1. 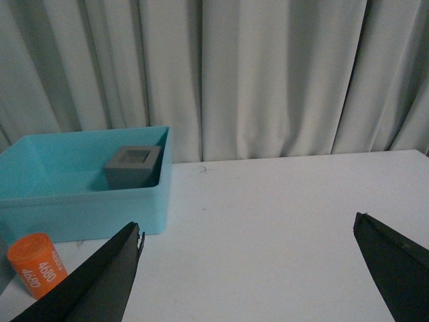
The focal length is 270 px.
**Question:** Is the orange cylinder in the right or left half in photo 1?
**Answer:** left

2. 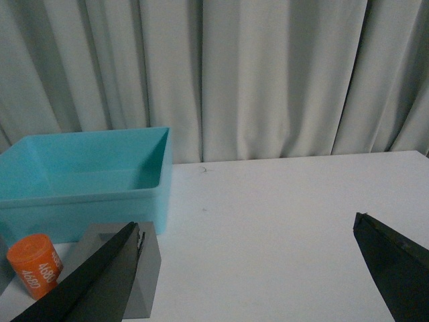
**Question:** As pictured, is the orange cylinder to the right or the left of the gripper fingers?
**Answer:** left

